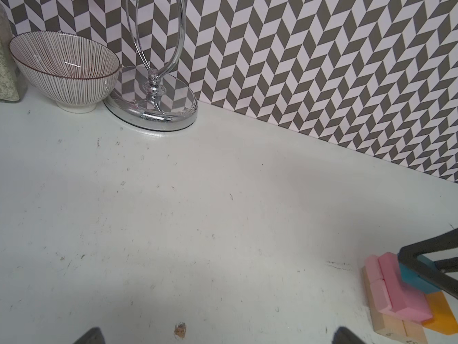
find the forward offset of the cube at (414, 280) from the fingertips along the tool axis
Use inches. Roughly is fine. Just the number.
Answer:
4
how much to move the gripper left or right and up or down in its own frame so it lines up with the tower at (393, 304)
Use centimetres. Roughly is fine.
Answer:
right by 18, down by 10
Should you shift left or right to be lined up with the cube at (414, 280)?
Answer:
right
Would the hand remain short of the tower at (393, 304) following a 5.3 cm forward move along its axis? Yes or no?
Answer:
Yes.
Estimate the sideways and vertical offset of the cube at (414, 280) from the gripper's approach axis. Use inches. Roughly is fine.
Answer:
right by 8, down by 3
